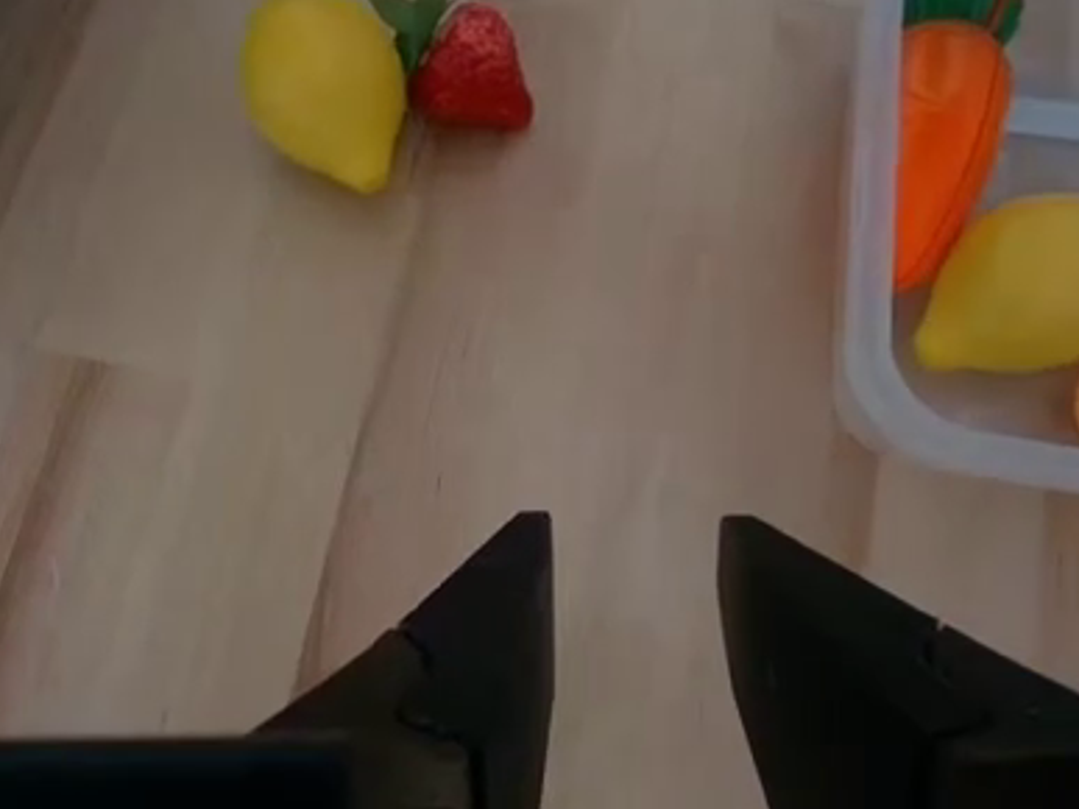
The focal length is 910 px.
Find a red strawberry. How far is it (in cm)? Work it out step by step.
Position in the image: (461, 59)
Opposite edges: (404, 71), (507, 28)
Span in the image = √((507 - 404)² + (71 - 28)²) = 112 px
Physical span ≈ 3.2 cm
Distance from the camera = focal length · physical span / span in the image = 910 · 3.2 / 112 = 26.0 cm
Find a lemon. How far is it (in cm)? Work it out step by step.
Position in the image: (319, 54)
Opposite edges: (241, 65), (404, 104)
Span in the image = √((404 - 241)² + (104 - 65)²) = 168 px
Physical span ≈ 4.3 cm
Distance from the camera = focal length · physical span / span in the image = 910 · 4.3 / 168 = 23.3 cm
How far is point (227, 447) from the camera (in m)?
0.24
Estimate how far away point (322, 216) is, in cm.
26.3
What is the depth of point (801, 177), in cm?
27.6
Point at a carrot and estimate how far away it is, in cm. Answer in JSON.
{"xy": [963, 4], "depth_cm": 24.1}
